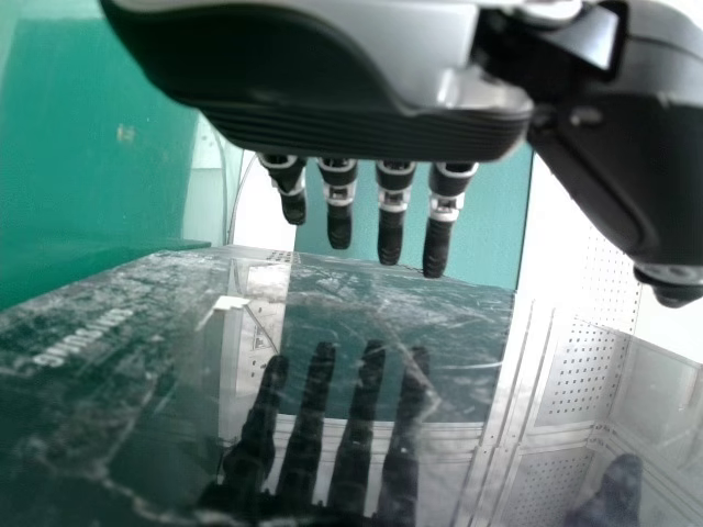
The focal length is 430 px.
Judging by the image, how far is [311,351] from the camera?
14.5 centimetres

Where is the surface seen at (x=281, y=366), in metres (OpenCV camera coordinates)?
(-0.025, 0.035, 0.128)

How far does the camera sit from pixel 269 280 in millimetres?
248

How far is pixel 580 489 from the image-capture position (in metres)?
0.077

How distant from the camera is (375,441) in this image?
0.304 feet

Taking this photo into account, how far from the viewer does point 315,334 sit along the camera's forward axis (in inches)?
6.48

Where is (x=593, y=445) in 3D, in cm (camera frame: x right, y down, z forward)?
(6.2, 5.2, 9.8)

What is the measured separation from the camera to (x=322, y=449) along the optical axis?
8.6 centimetres

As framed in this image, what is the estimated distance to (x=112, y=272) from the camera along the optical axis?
0.205 metres

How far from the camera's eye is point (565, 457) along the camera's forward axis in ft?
0.298

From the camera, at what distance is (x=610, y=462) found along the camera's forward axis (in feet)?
0.291
